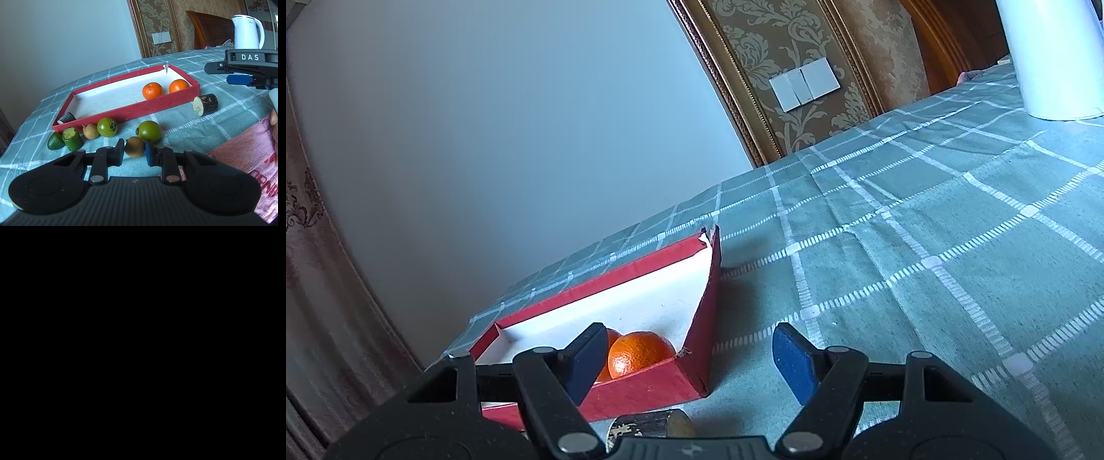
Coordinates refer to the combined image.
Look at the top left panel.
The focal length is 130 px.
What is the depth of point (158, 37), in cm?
88.5
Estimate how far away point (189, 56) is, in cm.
58.1
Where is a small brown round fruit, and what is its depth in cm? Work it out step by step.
Location: (134, 146)
Edges: (135, 136), (135, 158)
Size in pixels = 158 − 136 = 22 px
Actual size ≈ 2.8 cm
Distance = focal length × actual size ÷ size in pixels = 130 × 2.8 ÷ 22 = 16.5 cm
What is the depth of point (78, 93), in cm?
38.3
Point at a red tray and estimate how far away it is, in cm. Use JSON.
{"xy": [130, 109], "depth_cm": 22.8}
